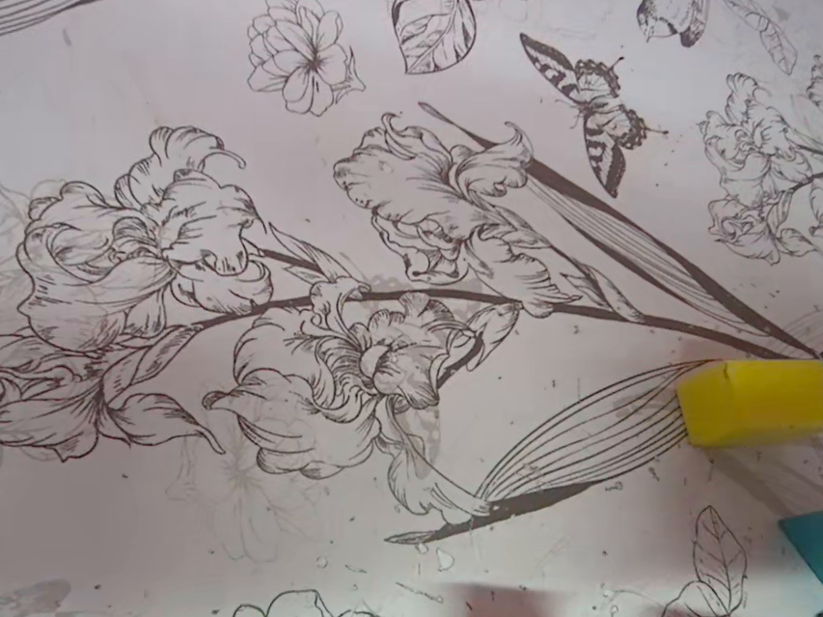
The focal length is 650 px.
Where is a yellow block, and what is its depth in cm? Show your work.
Pixel: (749, 402)
Edges: (758, 361), (762, 444)
Size in pixels = √((762 − 758)² + (444 − 361)²) = 83 px
True size ≈ 3.4 cm
Depth = focal length × true size / size in pixels = 650 × 3.4 / 83 = 26.6 cm
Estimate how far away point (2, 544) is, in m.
0.200
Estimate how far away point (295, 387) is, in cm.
24.7
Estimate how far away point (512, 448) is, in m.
0.269
